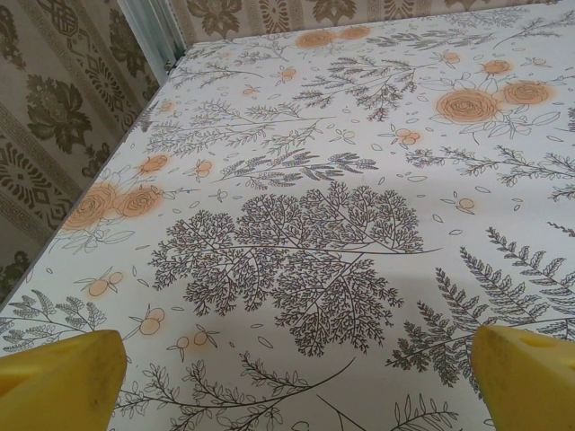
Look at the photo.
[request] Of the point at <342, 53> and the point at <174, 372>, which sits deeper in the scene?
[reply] The point at <342, 53>.
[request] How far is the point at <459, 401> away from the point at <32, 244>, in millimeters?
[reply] I'd say 333 millimeters.
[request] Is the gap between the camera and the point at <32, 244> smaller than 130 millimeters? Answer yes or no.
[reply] No
